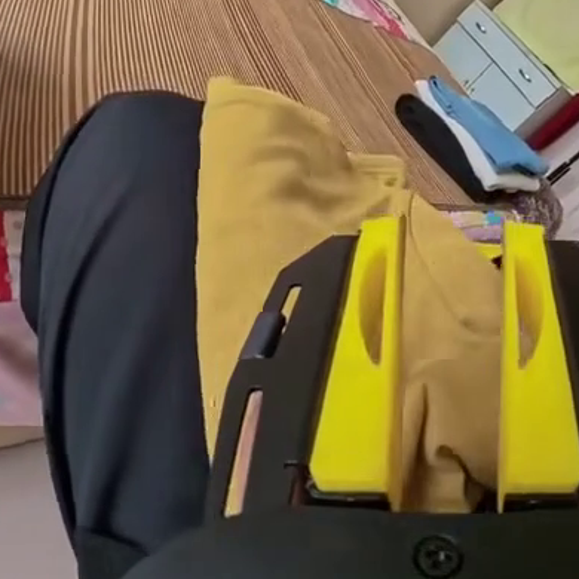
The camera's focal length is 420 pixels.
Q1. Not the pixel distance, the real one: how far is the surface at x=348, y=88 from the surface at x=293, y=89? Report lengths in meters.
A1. 0.237

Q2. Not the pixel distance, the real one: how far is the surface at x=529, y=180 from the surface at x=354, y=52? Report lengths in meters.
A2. 0.701

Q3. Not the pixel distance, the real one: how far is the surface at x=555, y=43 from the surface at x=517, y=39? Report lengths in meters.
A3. 0.307

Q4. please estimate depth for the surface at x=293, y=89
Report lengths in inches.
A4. 33.5

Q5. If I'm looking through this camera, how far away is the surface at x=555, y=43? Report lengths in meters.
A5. 2.255

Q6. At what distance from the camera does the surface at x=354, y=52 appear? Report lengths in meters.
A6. 1.187

